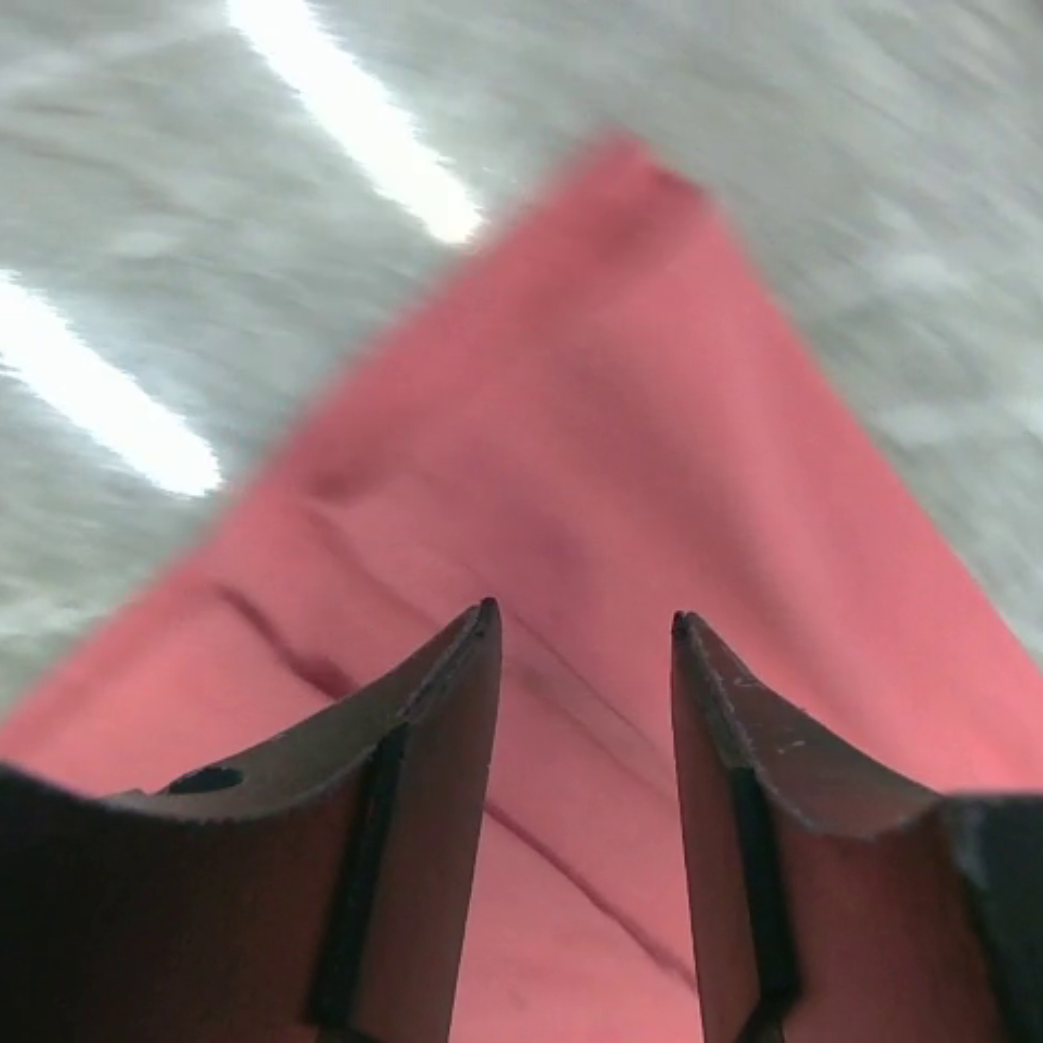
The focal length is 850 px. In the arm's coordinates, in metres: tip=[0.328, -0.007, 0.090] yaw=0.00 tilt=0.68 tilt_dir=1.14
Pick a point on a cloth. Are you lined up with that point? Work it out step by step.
Cloth: at (600, 440)
Spot straight below the gripper: (502, 517)
Offset right in the picture ≈ 0.026 m
Offset up in the picture ≈ 0.019 m
Picture right, in the arm's axes = (cos(yaw), sin(yaw)) = (cos(0.00), sin(0.00)) = (1.000, 0.000)
Picture up, in the arm's axes = (-sin(yaw), cos(yaw)) = (0.000, 1.000)
Move = offset right × picture right + offset up × picture up = 0.026 × (1.000, 0.000) + 0.019 × (0.000, 1.000) = (0.026, 0.019) m
New position = tip + move = (0.328, -0.007) + (0.026, 0.019) = (0.354, 0.012) m
Distance to move = √(0.026² + 0.019²) = 0.032 m
Lined up (within 0.02 m)? 0.032 ≥ 0.02, so no
